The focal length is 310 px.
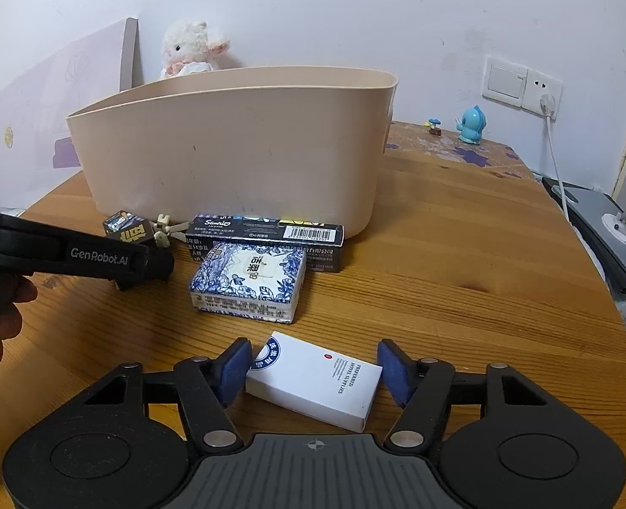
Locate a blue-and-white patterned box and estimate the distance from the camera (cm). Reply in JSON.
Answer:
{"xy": [250, 283], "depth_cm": 17.9}

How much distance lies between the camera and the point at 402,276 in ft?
0.713

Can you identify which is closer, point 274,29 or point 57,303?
point 57,303

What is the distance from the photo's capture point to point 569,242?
0.263m

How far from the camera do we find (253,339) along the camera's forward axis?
0.174m

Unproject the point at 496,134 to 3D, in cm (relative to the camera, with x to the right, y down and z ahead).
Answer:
(37.3, -25.0, 53.8)

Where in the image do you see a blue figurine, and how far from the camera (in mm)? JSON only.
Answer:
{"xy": [473, 126], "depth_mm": 482}

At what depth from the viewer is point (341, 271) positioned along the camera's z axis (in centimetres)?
22.1

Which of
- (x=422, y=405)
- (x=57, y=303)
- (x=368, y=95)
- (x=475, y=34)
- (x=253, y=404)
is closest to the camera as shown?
(x=422, y=405)

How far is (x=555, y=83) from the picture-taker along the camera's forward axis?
425 millimetres

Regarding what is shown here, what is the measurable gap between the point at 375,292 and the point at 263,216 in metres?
0.095

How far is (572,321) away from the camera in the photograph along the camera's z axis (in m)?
0.177

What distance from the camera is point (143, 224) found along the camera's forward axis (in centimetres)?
21.9

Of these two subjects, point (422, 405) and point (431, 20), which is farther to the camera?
point (431, 20)

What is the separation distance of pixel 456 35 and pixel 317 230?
0.534 meters

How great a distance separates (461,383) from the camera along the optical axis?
83 mm

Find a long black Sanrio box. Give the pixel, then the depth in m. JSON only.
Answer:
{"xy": [267, 234], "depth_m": 0.214}

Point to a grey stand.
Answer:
[623, 226]

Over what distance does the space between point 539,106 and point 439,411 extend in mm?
675

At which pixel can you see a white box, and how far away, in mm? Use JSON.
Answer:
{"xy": [318, 383], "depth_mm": 122}

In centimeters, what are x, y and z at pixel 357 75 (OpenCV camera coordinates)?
(5.0, -20.3, 31.8)

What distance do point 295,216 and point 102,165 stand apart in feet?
0.579
